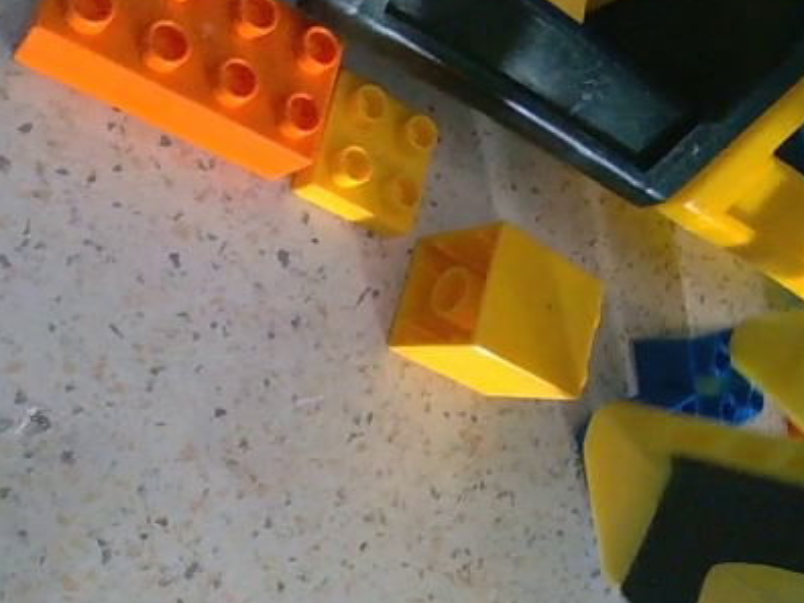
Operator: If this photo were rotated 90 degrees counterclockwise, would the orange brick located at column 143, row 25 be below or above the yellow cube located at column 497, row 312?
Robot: below
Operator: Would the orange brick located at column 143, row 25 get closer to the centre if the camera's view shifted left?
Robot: yes
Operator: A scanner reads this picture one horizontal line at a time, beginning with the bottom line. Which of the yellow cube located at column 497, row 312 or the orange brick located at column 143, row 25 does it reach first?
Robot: the yellow cube
